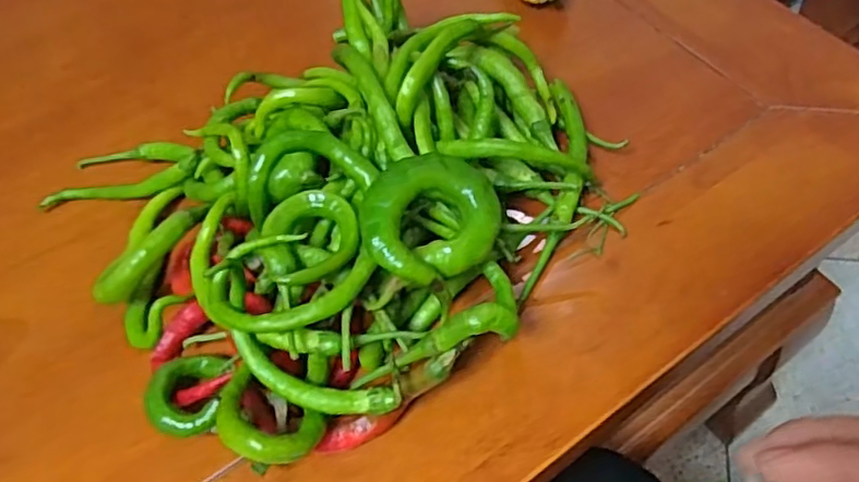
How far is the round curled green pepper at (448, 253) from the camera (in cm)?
30.4
